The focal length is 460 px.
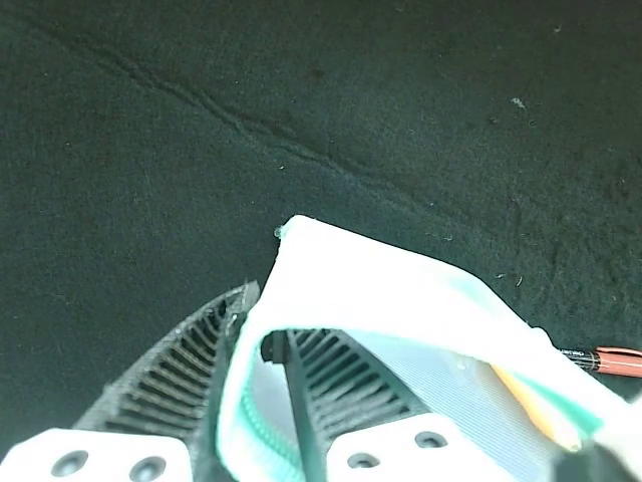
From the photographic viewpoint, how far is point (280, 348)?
0.380ft

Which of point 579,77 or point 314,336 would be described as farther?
point 579,77

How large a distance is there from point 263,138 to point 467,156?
4.60 inches

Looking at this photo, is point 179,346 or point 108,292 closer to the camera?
point 179,346

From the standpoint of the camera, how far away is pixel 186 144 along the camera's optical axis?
0.887ft

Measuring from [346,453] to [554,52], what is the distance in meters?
0.259

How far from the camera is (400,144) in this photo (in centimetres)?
25.9

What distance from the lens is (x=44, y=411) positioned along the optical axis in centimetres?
26.3

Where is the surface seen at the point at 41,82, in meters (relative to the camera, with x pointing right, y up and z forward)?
(-0.165, 0.093, 0.281)

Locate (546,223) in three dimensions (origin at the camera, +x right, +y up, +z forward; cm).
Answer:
(12.8, 0.6, 24.9)

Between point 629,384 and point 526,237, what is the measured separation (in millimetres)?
92

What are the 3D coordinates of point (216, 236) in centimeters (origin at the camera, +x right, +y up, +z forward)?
(-5.5, -0.1, 26.5)

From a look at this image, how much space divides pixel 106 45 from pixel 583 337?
1.050 ft

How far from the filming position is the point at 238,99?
270 mm

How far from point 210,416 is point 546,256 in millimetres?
216

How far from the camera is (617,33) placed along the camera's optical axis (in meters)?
0.250

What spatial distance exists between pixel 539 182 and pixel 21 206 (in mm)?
299

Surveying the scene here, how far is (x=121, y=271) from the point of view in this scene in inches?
10.52

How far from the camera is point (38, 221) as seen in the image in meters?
0.273

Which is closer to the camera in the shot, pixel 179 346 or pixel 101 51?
pixel 179 346

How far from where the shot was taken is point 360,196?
260 millimetres
